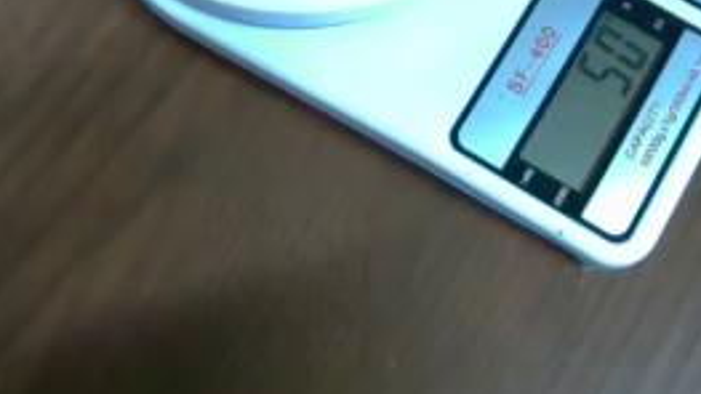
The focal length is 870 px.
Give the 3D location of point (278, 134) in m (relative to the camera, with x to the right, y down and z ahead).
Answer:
(-0.022, -0.019, 0.263)

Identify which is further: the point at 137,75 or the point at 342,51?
the point at 137,75

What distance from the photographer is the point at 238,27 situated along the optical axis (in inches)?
9.90

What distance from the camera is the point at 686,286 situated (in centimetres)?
23.6

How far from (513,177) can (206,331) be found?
96 millimetres

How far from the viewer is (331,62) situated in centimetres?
24.7

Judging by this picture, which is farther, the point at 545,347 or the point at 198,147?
the point at 198,147

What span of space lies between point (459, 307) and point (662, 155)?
6.9 cm

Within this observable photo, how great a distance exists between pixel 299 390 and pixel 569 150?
0.099 m

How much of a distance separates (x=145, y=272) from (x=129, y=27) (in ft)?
0.268

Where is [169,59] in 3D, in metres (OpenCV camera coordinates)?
(-0.057, -0.044, 0.275)

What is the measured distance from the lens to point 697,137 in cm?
23.4

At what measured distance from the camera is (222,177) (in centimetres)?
26.1

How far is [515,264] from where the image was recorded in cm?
24.3

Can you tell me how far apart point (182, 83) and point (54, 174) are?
4.8 centimetres

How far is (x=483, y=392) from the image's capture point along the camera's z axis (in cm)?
23.4

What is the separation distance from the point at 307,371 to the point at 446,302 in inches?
1.69

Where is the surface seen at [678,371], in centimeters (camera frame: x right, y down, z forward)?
(8.8, 4.7, 23.0)

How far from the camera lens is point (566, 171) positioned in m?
0.233

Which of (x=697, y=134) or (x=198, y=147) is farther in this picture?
(x=198, y=147)

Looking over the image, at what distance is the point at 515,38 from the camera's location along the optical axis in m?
0.243
